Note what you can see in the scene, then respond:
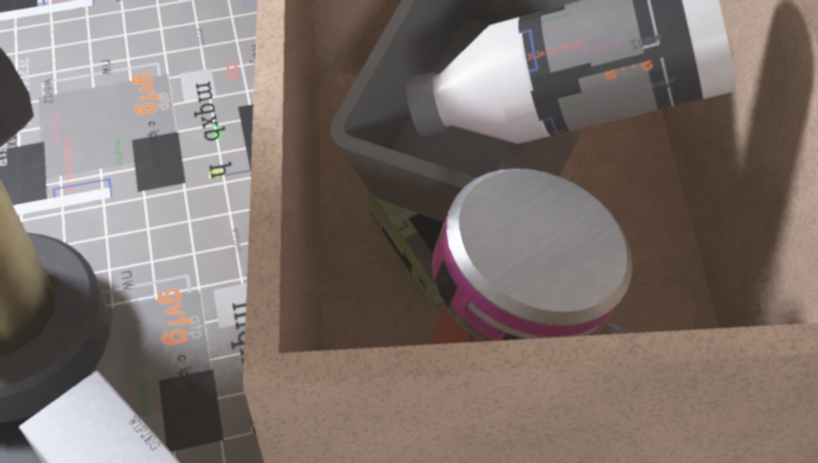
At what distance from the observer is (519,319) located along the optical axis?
0.457 metres

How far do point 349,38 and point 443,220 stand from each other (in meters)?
0.197

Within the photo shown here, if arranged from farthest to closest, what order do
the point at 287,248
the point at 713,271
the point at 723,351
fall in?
1. the point at 713,271
2. the point at 287,248
3. the point at 723,351

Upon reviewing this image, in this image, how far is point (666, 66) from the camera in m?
0.492

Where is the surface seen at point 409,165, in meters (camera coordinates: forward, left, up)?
(0.568, 0.000, 0.034)

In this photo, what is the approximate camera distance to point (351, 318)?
0.659 meters

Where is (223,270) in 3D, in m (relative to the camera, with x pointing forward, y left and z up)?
(0.685, 0.116, -0.024)

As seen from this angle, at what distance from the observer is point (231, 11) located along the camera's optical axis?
827 millimetres

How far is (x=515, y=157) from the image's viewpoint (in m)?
0.551

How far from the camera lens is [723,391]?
41.1 cm

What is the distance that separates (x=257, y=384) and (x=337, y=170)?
354 millimetres

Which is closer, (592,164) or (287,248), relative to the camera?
(287,248)

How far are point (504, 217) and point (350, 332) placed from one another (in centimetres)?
19.9

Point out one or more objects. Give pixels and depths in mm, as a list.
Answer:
- bottle [578, 68]: 499 mm

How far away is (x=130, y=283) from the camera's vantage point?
681mm

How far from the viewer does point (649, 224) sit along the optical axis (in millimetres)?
698

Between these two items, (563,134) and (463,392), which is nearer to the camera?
(463,392)

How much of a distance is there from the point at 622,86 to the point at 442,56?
185 millimetres
